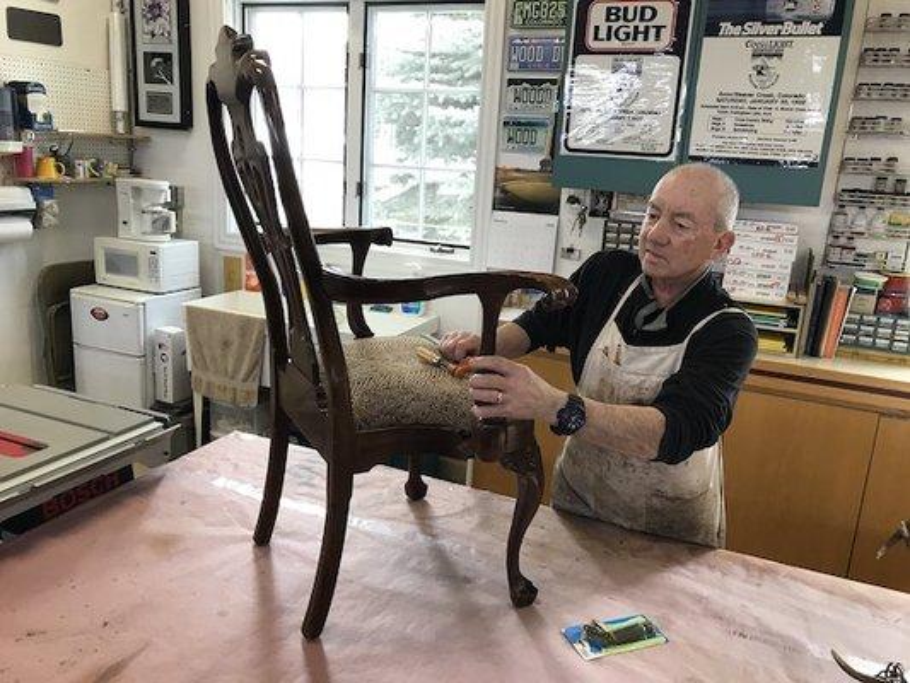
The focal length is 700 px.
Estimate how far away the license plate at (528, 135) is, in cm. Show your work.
Edge pixels: (500, 135), (548, 135)
True span ≈ 20.6 cm
Apparent span = 548 - 500 = 48 px
Distance from the camera = focal length · true span / apparent span = 700 · 20.6 / 48 = 300.4 cm
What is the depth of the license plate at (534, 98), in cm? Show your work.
Edge pixels: (503, 94), (557, 94)
True span ≈ 22.9 cm
Apparent span = 557 - 503 = 54 px
Distance from the camera = focal length · true span / apparent span = 700 · 22.9 / 54 = 296.9 cm
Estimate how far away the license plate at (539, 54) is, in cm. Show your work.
Edge pixels: (506, 53), (563, 55)
True span ≈ 23.9 cm
Apparent span = √((563 - 506)² + (55 - 53)²) = 57 px
Distance from the camera = focal length · true span / apparent span = 700 · 23.9 / 57 = 293.5 cm
